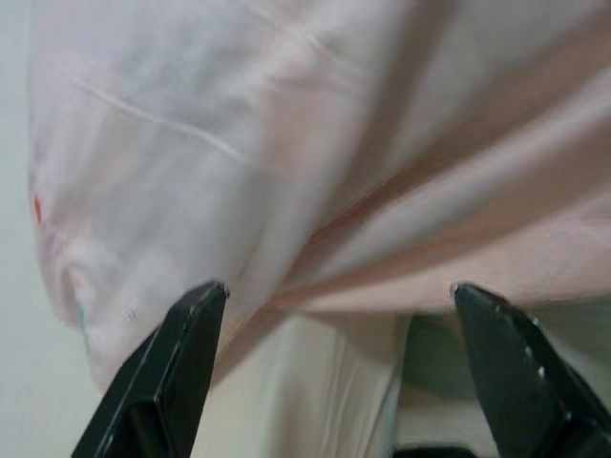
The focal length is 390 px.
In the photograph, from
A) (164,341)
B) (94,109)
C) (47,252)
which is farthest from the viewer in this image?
(47,252)

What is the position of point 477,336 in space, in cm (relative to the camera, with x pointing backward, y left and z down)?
(-9.7, -4.3, 2.7)

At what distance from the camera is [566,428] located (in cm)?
6.6

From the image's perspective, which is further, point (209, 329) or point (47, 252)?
point (47, 252)

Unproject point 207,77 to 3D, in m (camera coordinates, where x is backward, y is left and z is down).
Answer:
(-0.118, 0.030, -0.046)

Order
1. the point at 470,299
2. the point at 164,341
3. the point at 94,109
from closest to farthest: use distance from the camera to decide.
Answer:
the point at 164,341, the point at 470,299, the point at 94,109

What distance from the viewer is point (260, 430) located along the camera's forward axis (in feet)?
0.636

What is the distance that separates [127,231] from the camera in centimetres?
15.4

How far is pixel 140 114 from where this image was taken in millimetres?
134

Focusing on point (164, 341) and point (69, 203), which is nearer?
point (164, 341)

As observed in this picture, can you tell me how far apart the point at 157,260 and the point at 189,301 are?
0.231ft

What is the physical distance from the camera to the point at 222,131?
12.3cm

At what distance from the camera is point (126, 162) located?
14.3cm

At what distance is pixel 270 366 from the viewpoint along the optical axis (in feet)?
0.665

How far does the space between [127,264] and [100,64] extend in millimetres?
76

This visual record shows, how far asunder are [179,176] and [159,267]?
0.127 feet

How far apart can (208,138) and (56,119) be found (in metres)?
0.070

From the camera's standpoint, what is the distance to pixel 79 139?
0.472ft

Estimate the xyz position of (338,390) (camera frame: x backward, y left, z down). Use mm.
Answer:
(-216, -17, 91)

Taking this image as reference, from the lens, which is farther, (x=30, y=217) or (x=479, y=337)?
(x=30, y=217)

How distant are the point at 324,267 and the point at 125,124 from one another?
0.305 ft

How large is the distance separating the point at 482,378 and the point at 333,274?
0.273ft

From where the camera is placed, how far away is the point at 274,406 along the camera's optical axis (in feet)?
0.647
